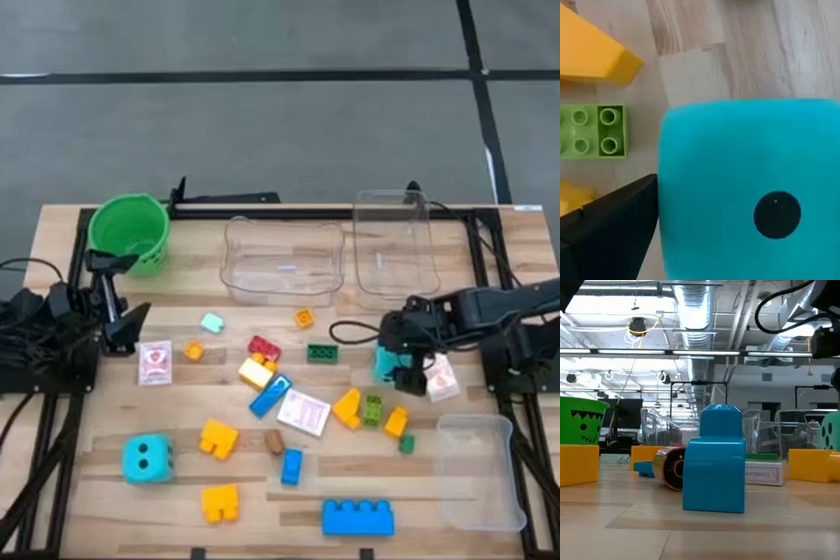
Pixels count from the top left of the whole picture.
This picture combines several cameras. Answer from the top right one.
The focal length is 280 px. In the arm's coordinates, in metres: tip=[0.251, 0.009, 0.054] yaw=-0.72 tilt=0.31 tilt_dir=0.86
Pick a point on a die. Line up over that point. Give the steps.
Die: pixel (672, 189)
Going straight down, the gripper lands at: (764, 185)
Gap right in the image ≈ -0.033 m
Gap up in the image ≈ 0.001 m
Image right, in the arm's axes = (cos(yaw), sin(yaw)) = (cos(-0.72), sin(-0.72)) = (0.752, -0.659)
Image up, in the arm's axes = (-sin(yaw), cos(yaw)) = (0.659, 0.752)
Move = gap right * image right + gap up * image up = -0.033 * (0.752, -0.659) + 0.001 * (0.659, 0.752) = (-0.024, 0.022) m
New position = tip + move = (0.251, 0.009) + (-0.024, 0.022) = (0.227, 0.031) m
Distance to move = sqrt((-0.024)^2 + 0.022^2) = 0.033 m
Lined up already (within 0.02 m)? 0.033 >= 0.02, so no
